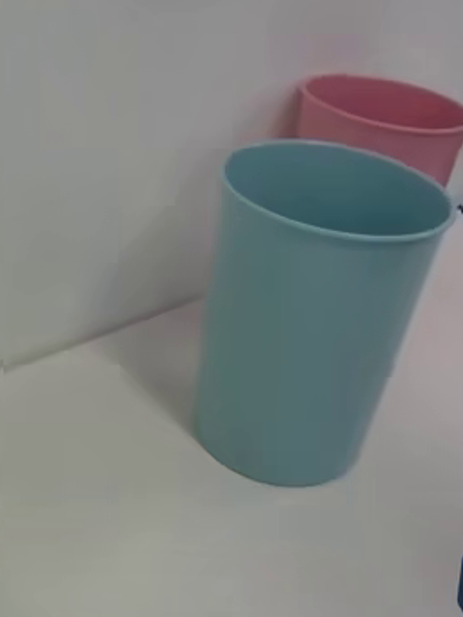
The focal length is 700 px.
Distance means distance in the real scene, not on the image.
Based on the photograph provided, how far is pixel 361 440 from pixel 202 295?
0.274 meters

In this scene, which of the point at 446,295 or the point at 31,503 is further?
the point at 446,295

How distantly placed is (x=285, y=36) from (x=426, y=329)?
13.30 inches

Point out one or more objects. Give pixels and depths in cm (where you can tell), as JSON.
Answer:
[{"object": "pink bin", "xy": [383, 126]}, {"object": "light blue bin", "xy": [301, 324], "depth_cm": 46.9}]

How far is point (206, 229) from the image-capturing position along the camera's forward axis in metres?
0.734

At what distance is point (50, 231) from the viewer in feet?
1.960

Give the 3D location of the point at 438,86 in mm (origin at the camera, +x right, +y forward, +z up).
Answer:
(254, 905, 270)

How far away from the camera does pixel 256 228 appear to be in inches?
17.80

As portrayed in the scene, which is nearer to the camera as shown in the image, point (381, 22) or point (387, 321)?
point (387, 321)

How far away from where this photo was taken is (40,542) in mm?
473

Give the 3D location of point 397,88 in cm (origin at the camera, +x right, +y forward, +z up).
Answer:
(17.3, 76.9, 22.8)

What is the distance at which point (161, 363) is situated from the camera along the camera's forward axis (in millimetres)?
666

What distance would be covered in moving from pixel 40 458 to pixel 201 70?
14.08 inches

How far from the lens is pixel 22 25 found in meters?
0.501

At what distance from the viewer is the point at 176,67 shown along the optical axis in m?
0.612

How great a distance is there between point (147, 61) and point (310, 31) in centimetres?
19.2

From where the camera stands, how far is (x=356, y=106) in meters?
0.779

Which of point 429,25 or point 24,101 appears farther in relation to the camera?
point 429,25
